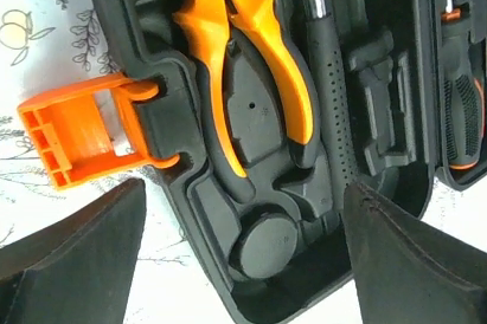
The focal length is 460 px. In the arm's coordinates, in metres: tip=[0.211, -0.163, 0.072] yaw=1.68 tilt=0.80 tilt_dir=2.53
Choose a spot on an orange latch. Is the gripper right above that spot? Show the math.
Orange latch: at (75, 138)
Where the gripper would land: (194, 159)
Gap right in the picture ≈ -0.037 m
Gap up in the picture ≈ 0.008 m
Picture right, in the arm's axes = (cos(yaw), sin(yaw)) = (cos(1.68), sin(1.68)) = (-0.109, 0.994)
Picture up, in the arm's axes = (-sin(yaw), cos(yaw)) = (-0.994, -0.109)
Move = gap right × picture right + gap up × picture up = -0.037 × (-0.109, 0.994) + 0.008 × (-0.994, -0.109) = (-0.004, -0.038) m
New position = tip + move = (0.211, -0.163) + (-0.004, -0.038) = (0.207, -0.201) m
Distance to move = √((-0.004)² + (-0.038)²) = 0.038 m
Lined up (within 0.02 m)? 0.038 ≥ 0.02, so no
